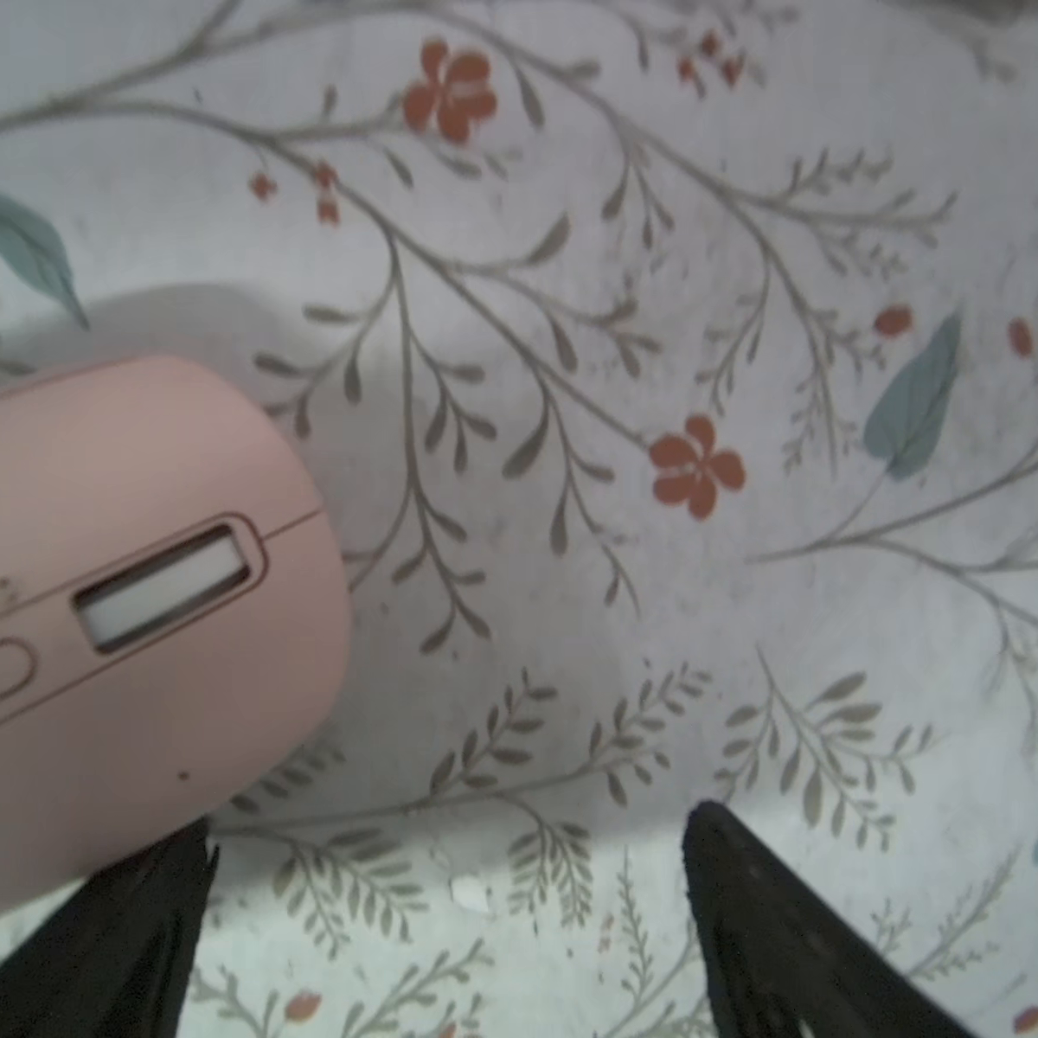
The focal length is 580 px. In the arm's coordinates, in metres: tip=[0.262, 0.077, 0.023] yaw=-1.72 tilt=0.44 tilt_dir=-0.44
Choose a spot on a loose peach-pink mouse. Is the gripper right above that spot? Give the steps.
Loose peach-pink mouse: at (2, 630)
Spot straight below the gripper: (439, 794)
Offset right in the picture: about -0.055 m
Offset up in the picture: about 0.038 m
Picture right, in the arm's axes = (cos(yaw), sin(yaw)) = (cos(-1.72), sin(-1.72)) = (-0.149, -0.989)
Picture up, in the arm's axes = (-sin(yaw), cos(yaw)) = (0.989, -0.149)
Move = offset right * picture right + offset up * picture up = -0.055 * (-0.149, -0.989) + 0.038 * (0.989, -0.149) = (0.046, 0.049) m
Target = tip + move = (0.262, 0.077) + (0.046, 0.049) = (0.308, 0.126) m
Distance to move = sqrt(0.046^2 + 0.049^2) = 0.067 m
Lined up (within 0.02 m)? 0.067 >= 0.02, so no
